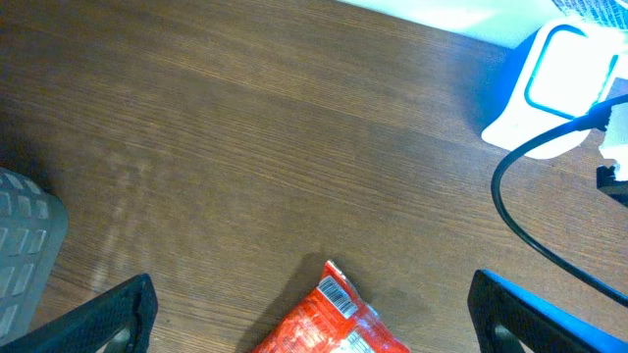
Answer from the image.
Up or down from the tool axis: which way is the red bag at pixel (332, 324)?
down

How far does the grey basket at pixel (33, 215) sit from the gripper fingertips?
318 mm

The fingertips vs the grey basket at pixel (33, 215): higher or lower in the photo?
lower

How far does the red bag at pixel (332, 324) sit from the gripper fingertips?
228 mm

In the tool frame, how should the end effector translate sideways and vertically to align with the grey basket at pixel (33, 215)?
left 255 mm / down 84 mm

